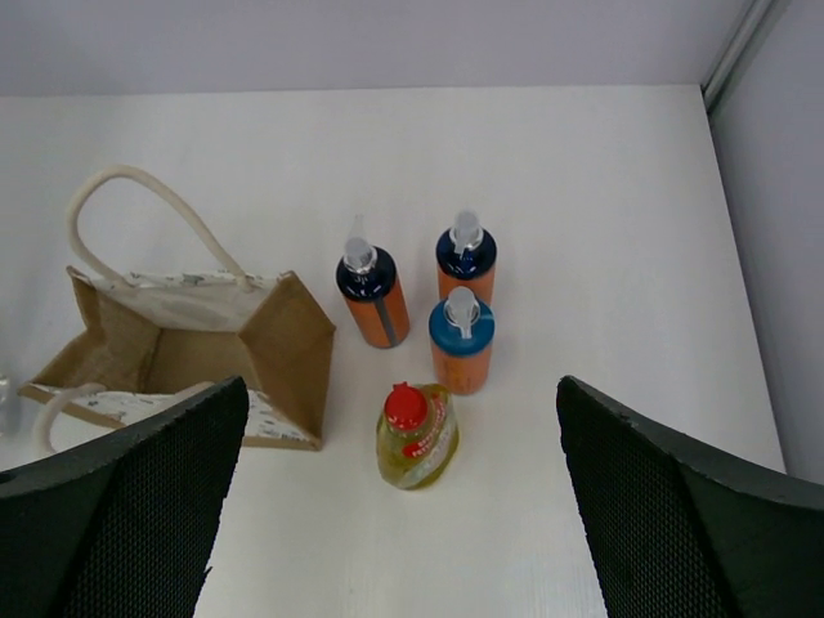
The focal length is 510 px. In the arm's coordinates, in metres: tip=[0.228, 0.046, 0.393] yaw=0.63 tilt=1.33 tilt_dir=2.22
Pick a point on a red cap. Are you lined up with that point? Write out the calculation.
Red cap: pixel (404, 408)
Going straight down, the gripper lands at: (438, 507)
Error right in the image ≈ -0.015 m
Error up in the image ≈ 0.043 m
Image right, in the arm's axes = (cos(yaw), sin(yaw)) = (cos(0.63), sin(0.63)) = (0.808, 0.589)
Image up, in the arm's axes = (-sin(yaw), cos(yaw)) = (-0.589, 0.808)
Move = error right × image right + error up × image up = -0.015 × (0.808, 0.589) + 0.043 × (-0.589, 0.808) = (-0.037, 0.026) m
Goal = tip + move = (0.228, 0.046) + (-0.037, 0.026) = (0.191, 0.072) m
Length of the move = √((-0.037)² + 0.026²) = 0.045 m
Lined up (within 0.02 m)? 0.045 ≥ 0.02, so no
